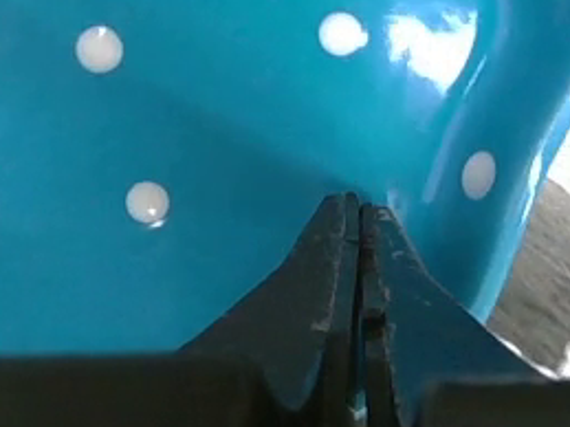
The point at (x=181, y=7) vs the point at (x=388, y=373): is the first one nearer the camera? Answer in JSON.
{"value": false}

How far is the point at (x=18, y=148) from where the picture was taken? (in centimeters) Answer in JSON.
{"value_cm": 15.8}

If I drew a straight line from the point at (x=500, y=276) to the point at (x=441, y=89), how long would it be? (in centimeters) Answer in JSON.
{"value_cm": 3.5}

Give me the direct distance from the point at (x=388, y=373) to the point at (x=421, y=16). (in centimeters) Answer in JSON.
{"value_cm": 8.9}

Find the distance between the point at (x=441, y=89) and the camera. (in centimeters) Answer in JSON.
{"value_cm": 15.4}

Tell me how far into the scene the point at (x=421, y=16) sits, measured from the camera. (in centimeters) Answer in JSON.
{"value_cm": 15.1}

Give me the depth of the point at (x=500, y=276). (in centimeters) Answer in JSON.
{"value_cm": 14.8}

